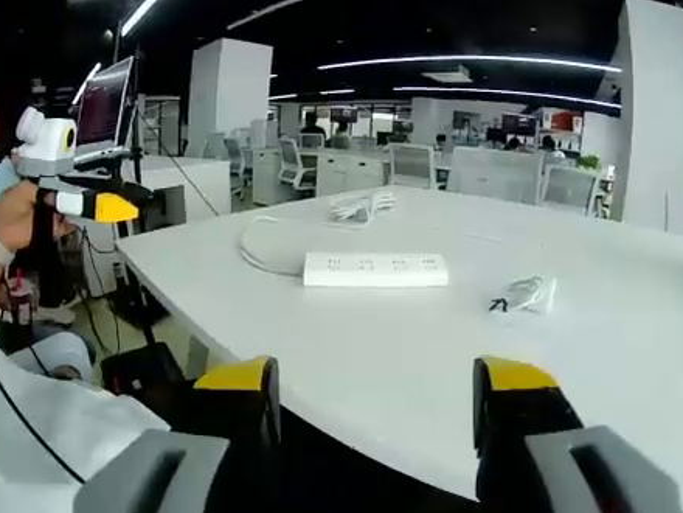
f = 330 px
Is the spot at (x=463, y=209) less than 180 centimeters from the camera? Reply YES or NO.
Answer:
YES
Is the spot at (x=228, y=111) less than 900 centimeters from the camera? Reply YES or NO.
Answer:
YES
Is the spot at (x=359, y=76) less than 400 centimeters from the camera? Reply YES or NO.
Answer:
NO
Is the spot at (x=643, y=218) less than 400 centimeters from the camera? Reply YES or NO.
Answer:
YES
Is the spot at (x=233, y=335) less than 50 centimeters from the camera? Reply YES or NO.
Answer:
YES
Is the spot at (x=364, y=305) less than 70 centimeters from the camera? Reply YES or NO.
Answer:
YES
